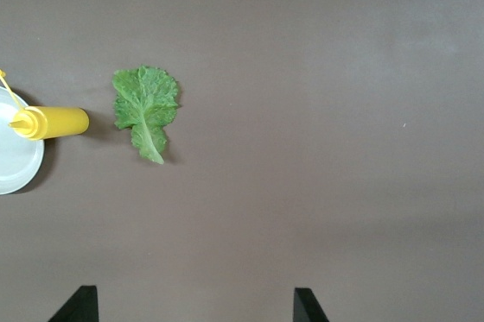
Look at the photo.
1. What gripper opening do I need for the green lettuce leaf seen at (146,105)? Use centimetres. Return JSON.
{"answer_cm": 10.4}
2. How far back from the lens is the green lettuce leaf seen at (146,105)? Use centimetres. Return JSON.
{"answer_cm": 56.7}
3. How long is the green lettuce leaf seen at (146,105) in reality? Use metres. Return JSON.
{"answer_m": 0.156}
